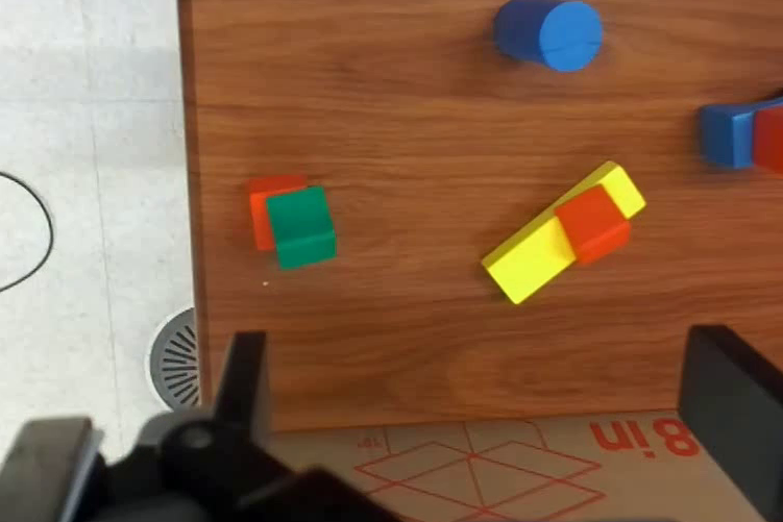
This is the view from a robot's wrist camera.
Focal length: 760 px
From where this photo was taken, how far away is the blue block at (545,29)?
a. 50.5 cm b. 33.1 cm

b

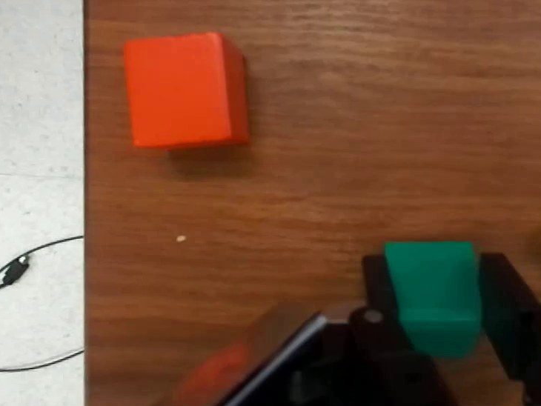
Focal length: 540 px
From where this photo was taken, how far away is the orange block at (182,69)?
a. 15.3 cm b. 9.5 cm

a

